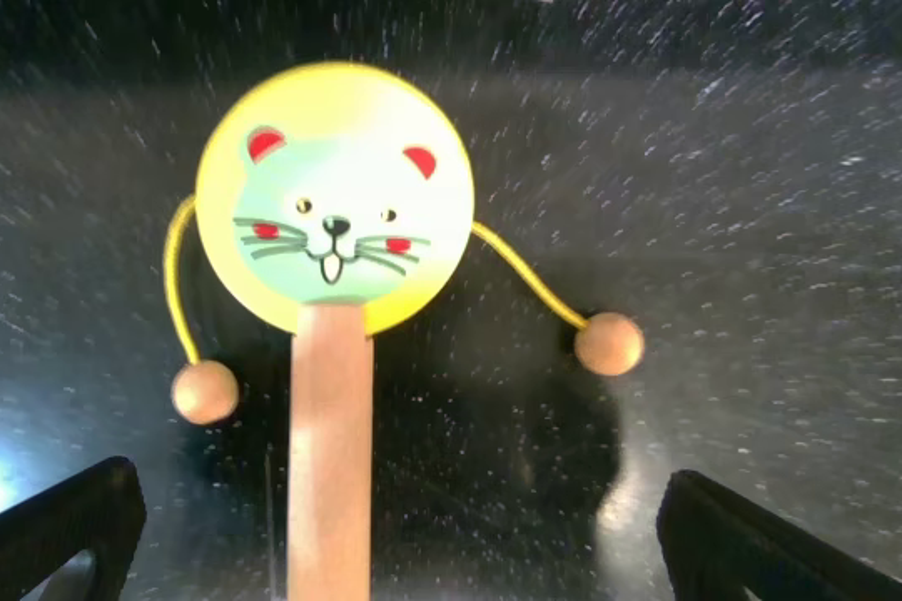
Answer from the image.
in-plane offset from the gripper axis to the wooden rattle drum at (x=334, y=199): 1.1 centimeters to the left; 4.8 centimeters up.
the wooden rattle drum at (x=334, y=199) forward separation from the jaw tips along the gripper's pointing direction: 1.0 centimeters.
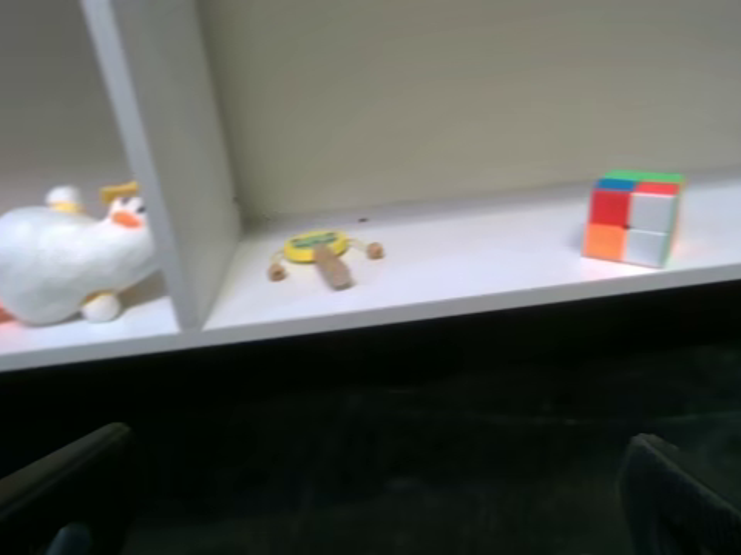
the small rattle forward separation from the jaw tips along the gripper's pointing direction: 27.5 centimeters.
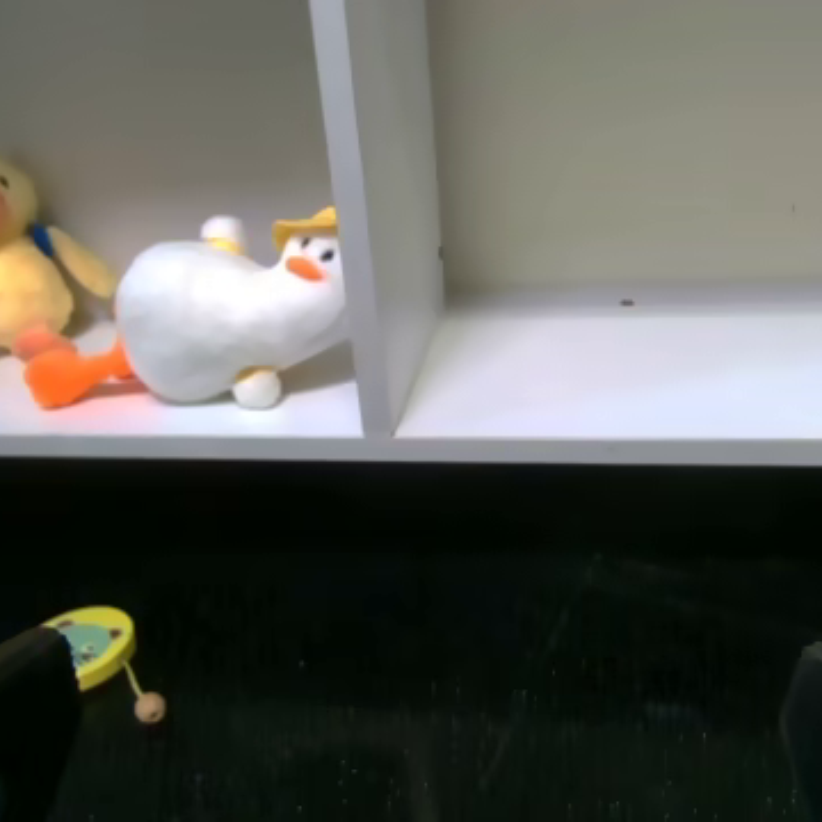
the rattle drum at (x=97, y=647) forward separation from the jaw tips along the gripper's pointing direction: 16.5 centimeters.
